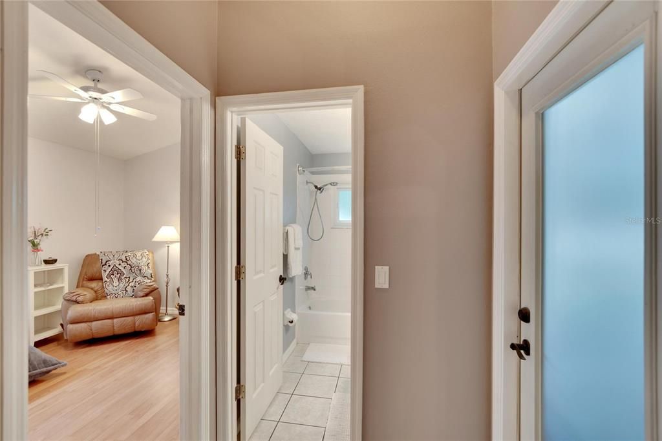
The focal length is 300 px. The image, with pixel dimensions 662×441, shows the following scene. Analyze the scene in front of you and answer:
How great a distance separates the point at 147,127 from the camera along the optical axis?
4.00m

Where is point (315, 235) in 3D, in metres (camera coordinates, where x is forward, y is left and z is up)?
(4.38, 0.22, -0.21)

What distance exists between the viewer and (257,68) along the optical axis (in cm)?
159

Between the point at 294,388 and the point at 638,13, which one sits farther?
the point at 294,388

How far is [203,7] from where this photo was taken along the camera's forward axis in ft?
4.93

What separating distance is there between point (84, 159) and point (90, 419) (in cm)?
356

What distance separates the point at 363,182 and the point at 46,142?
14.4 feet

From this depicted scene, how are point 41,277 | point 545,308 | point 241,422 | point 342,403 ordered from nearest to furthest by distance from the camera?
point 545,308 → point 241,422 → point 342,403 → point 41,277

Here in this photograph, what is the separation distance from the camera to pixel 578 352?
3.05ft

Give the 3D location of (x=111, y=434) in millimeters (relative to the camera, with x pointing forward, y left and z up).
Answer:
(2018, 1456, -1422)

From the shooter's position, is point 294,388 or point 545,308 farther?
point 294,388

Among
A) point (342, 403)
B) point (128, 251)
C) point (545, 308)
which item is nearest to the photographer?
point (545, 308)

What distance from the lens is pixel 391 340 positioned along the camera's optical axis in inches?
57.6

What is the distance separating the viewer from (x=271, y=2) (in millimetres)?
1565

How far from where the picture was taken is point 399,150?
1.45 m

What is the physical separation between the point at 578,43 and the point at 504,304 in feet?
3.12

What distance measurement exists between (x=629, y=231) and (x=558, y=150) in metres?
0.41

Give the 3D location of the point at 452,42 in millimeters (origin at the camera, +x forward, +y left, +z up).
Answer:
(1411, -565, 826)

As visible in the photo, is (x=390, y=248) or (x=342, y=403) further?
(x=342, y=403)

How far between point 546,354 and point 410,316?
1.74ft

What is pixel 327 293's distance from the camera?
4363 mm

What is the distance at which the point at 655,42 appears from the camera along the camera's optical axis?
0.64 m

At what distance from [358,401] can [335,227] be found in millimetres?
3017
